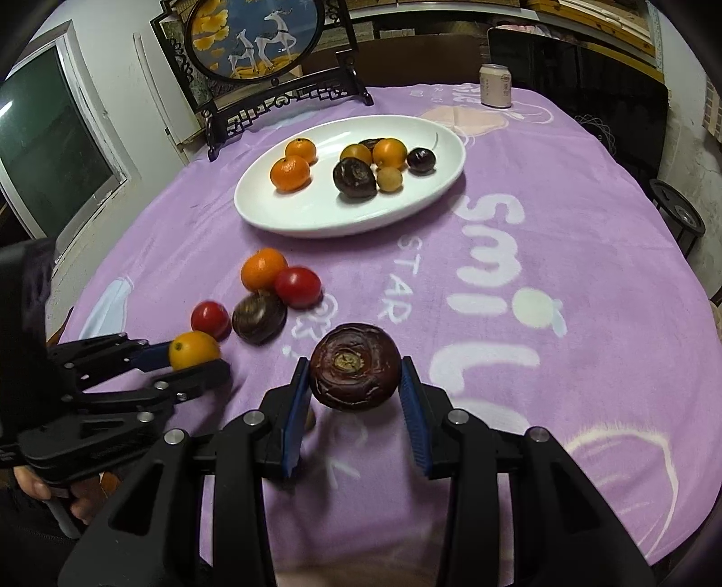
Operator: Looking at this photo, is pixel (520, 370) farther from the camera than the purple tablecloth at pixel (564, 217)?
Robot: No
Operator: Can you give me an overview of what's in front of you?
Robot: A purple cloth with white lettering covers a table, and a white plate holding small orange and dark round items sits on it. More small round items in red, orange and dark brown lie nearer to me, and two black grippers are in view, each with something round at its jaws. A can and a decorative framed picture on a dark stand are toward the back.
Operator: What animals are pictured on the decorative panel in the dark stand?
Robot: It shows two white, deer-like animals.
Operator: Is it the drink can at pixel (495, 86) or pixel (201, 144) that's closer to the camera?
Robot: The drink can at pixel (495, 86) is closer.
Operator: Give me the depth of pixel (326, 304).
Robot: About 0.200 metres from the camera.
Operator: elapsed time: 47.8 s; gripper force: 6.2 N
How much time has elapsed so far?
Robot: So far, 47.8 s have elapsed.
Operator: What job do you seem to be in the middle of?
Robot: I seem to be moving small fruits and similar round items between the table and a plate.
